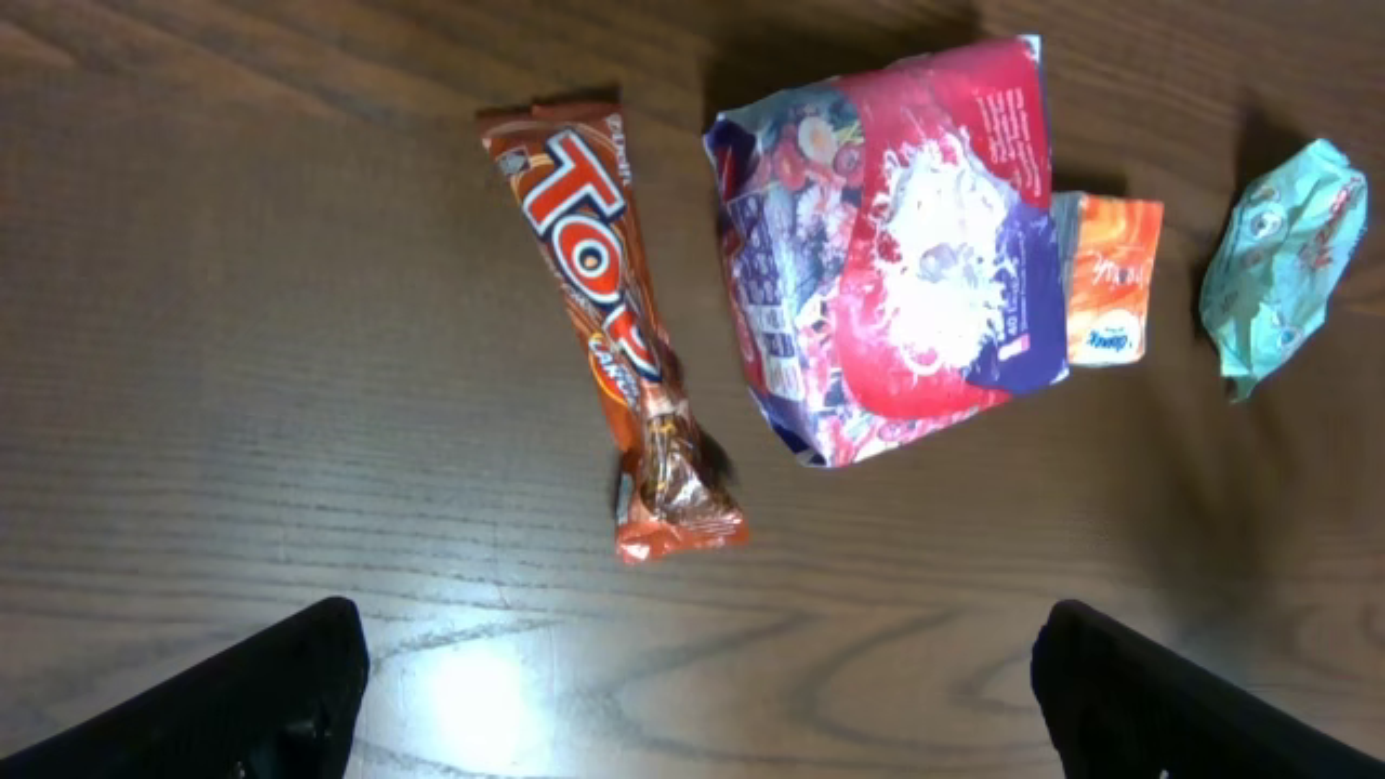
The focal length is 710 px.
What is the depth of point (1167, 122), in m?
0.340
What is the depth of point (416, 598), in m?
0.270
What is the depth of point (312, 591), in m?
0.258
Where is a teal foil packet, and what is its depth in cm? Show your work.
Position in the image: (1295, 230)
Edges: (1229, 378), (1332, 144)
Span in pixels = √((1332 − 1229)² + (378 − 144)²) = 256 px
Real span ≈ 11.5 cm
Depth = focal length × real span ÷ span in pixels = 710 × 11.5 ÷ 256 = 31.9 cm
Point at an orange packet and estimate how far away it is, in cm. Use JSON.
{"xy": [555, 143], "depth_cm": 23.4}
